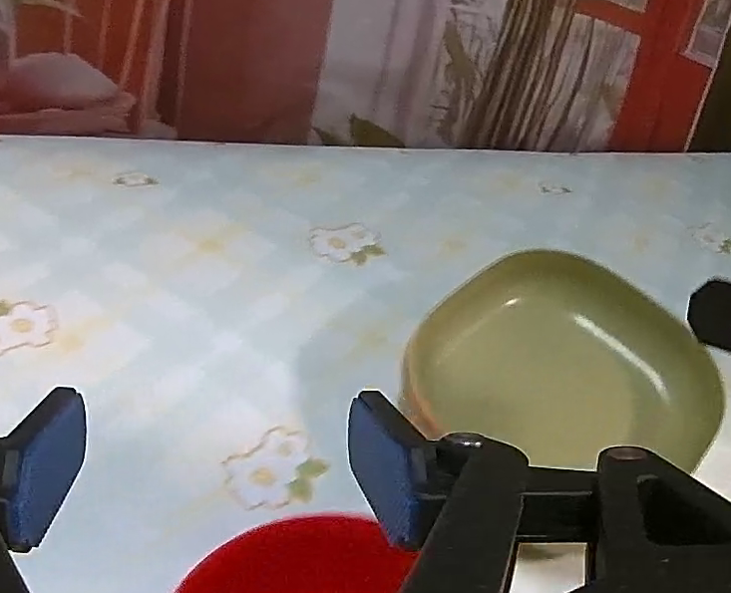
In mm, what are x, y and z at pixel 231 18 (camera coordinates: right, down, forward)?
(-94, -204, 518)

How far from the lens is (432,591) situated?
7.0 cm

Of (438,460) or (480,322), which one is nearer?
(438,460)

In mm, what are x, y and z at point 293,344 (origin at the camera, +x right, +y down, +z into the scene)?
(-35, 24, 371)

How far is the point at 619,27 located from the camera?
1.940ft

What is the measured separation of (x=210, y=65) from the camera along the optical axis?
54.1 centimetres

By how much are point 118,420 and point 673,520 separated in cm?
26.9

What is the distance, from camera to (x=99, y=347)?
13.37 inches

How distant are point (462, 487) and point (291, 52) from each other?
1.663 ft

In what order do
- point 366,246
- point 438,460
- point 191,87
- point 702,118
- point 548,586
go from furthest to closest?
point 702,118 > point 191,87 > point 366,246 > point 548,586 > point 438,460

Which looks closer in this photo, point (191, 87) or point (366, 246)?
point (366, 246)

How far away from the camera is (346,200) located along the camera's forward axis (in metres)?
0.477

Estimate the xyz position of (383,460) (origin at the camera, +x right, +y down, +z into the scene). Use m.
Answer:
(0.003, 0.025, 0.114)

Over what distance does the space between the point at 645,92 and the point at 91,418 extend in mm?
557

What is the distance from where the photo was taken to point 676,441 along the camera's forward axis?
1.123 feet

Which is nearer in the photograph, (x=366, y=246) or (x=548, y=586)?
(x=548, y=586)

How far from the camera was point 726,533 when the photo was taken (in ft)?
0.257

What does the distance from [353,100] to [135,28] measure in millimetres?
183

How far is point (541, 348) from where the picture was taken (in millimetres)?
386

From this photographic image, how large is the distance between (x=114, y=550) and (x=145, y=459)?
4.6cm

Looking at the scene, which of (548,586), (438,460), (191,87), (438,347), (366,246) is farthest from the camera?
(191,87)

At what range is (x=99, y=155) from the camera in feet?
1.521

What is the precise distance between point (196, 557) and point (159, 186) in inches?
9.91
